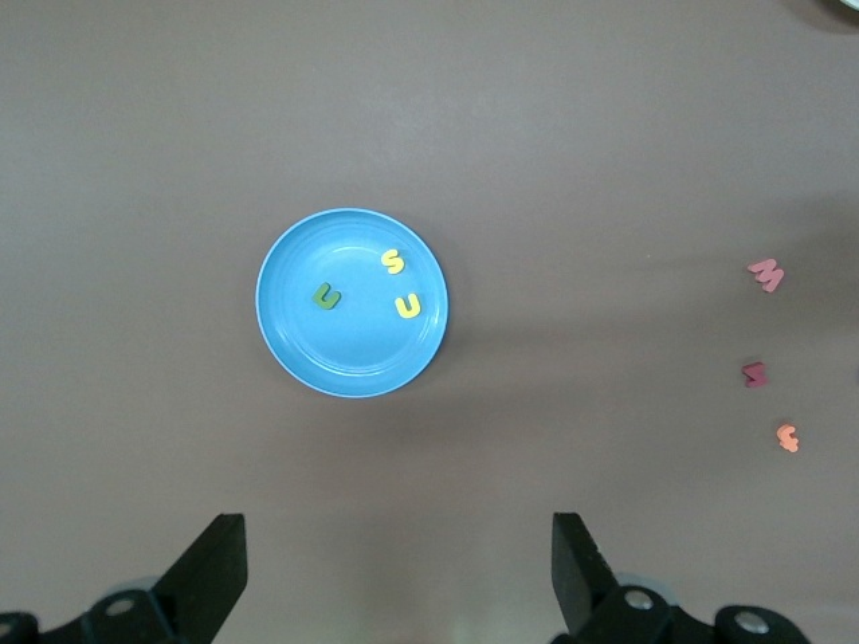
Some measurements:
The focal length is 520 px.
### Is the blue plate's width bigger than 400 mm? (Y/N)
N

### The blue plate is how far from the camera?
558 mm

